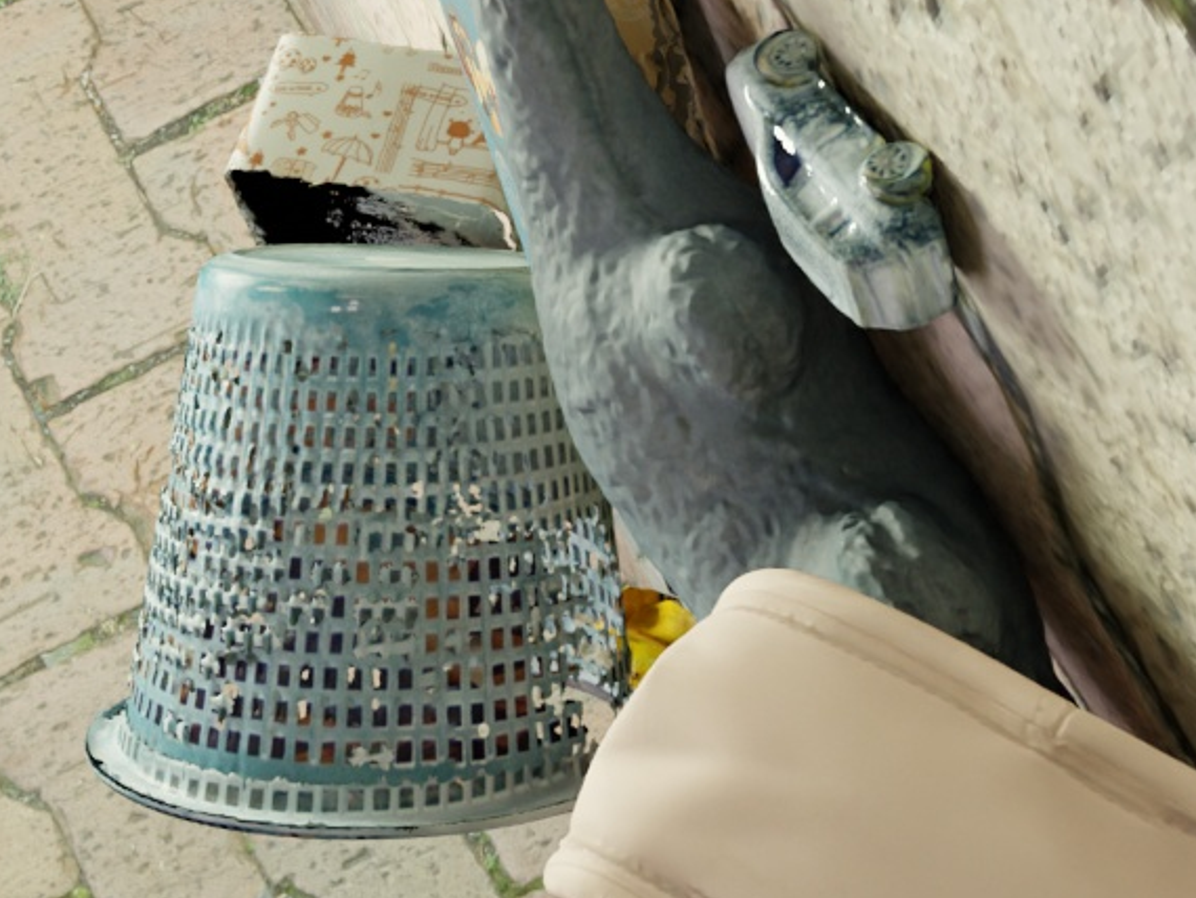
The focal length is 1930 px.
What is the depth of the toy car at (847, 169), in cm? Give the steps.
Edge pixels: (797, 30), (898, 330)
True span ≈ 7.7 cm
Span in the image = √((898 − 797)² + (330 − 30)²) = 317 px
Distance = focal length × true span ÷ span in the image = 1930 × 7.7 ÷ 317 = 46.9 cm
